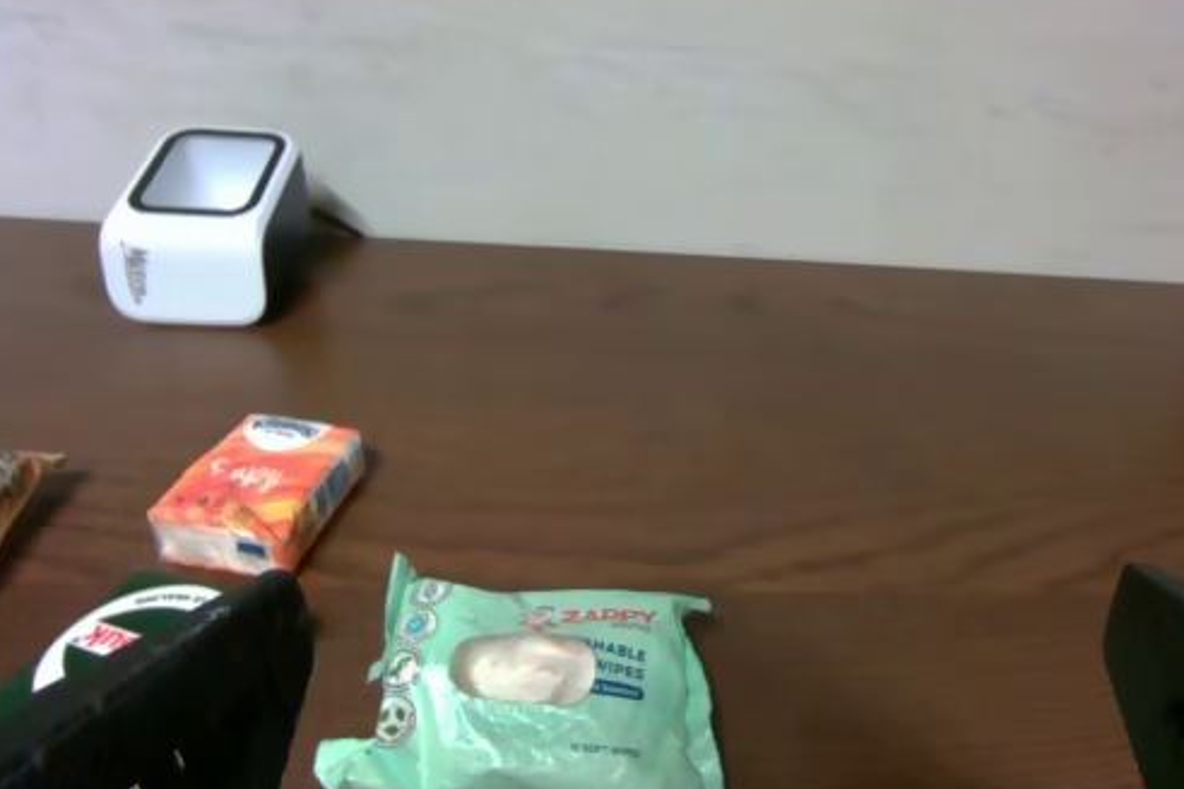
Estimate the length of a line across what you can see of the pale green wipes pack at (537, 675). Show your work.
Physical span: about 10.4 cm
Endpoints: (371, 675), (703, 675)
Span in the image = 703 - 371 = 332 px
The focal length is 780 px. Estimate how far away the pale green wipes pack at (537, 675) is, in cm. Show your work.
Distance = focal length * physical span / span in the image = 780 * 10.4 / 332 = 24.4 cm
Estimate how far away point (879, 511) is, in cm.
36.8
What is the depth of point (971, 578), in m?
0.335
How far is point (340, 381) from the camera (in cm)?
42.4
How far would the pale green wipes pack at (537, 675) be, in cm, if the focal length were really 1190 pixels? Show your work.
Distance = focal length * physical span / span in the image = 1190 * 10.4 / 332 = 37.3 cm
